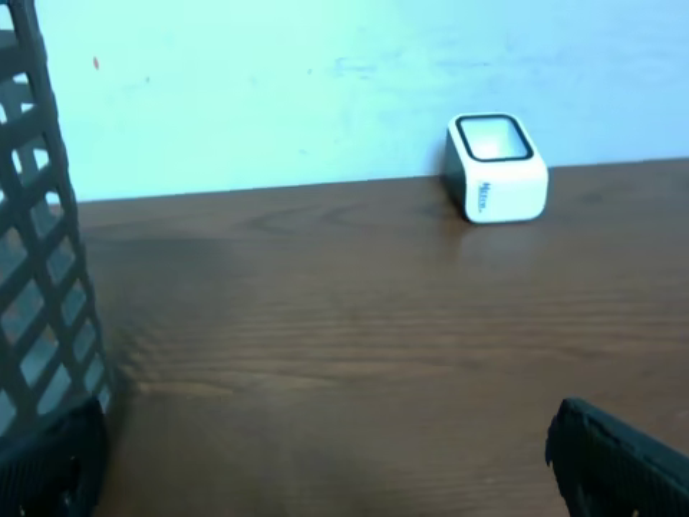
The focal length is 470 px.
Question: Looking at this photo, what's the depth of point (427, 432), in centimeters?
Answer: 29.0 centimeters from the camera.

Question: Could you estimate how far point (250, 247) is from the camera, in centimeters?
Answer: That's 47.6 centimeters.

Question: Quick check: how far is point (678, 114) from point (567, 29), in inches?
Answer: It's about 8.0 inches.

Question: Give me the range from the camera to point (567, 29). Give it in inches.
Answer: It's roughly 21.5 inches from the lens.

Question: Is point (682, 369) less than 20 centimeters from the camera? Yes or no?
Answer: no

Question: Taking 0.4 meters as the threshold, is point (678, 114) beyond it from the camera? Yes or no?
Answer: yes

